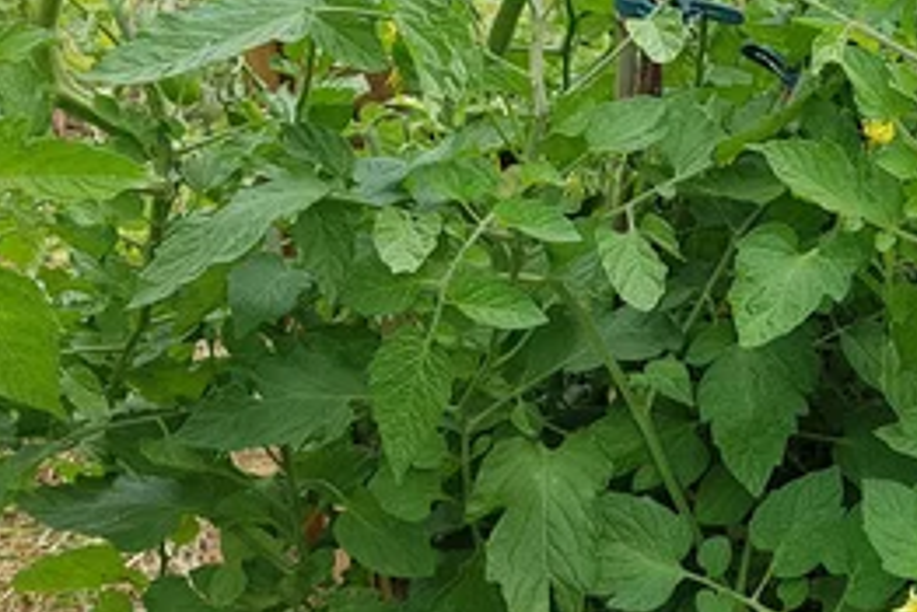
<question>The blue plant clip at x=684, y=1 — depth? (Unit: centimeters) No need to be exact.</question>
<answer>102</answer>
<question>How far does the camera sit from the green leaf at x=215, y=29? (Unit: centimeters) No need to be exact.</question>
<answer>89</answer>
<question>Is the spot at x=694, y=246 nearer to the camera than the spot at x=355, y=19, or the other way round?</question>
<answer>spot at x=355, y=19</answer>
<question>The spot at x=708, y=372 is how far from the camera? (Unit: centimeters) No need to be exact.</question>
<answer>101</answer>
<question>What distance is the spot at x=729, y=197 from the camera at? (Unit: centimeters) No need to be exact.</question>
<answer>105</answer>
